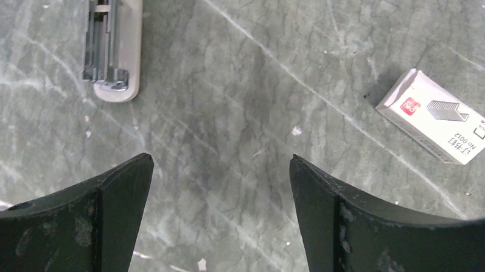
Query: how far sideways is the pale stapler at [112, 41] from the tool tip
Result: 6.7 cm left.
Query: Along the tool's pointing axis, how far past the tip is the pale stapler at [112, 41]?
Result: 6.2 cm.
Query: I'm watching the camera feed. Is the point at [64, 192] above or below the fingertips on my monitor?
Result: Below.
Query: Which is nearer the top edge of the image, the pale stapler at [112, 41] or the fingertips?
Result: The pale stapler at [112, 41].
